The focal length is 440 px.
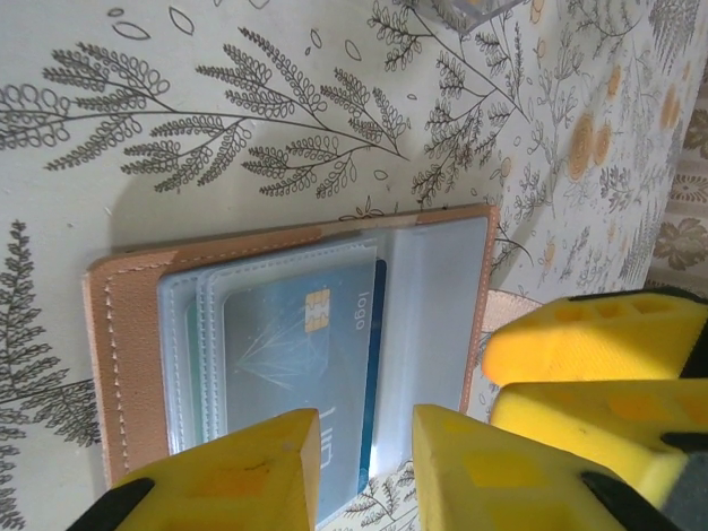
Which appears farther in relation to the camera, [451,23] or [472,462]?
[451,23]

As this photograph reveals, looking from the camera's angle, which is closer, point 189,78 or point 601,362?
point 189,78

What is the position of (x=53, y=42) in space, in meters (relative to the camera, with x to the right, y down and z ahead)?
(-0.050, -0.037, 0.073)

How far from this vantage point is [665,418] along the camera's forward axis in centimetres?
8.7

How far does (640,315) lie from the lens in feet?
0.425

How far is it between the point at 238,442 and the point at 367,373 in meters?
0.072

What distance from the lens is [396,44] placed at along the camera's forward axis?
0.428ft

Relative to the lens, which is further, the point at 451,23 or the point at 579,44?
the point at 579,44

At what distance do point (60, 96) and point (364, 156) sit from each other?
0.078 metres

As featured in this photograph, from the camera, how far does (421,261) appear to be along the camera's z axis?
15.1 centimetres

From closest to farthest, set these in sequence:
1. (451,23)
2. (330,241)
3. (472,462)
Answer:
(472,462), (330,241), (451,23)

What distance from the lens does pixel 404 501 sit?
21.1 centimetres

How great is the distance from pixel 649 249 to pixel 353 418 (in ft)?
1.697

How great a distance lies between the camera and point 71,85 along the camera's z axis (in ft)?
0.250

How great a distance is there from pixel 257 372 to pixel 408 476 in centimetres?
12.9

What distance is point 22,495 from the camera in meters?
0.087

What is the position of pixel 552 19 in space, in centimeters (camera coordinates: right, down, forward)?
(9.0, -11.2, 19.7)

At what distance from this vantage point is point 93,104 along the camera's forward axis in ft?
0.260

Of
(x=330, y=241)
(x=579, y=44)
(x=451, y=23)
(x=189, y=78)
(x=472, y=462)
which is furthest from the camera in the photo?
(x=579, y=44)

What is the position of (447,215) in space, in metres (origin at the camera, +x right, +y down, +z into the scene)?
(0.035, -0.019, 0.167)

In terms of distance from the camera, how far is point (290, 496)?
2.48 inches

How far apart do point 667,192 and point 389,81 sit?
0.516 metres
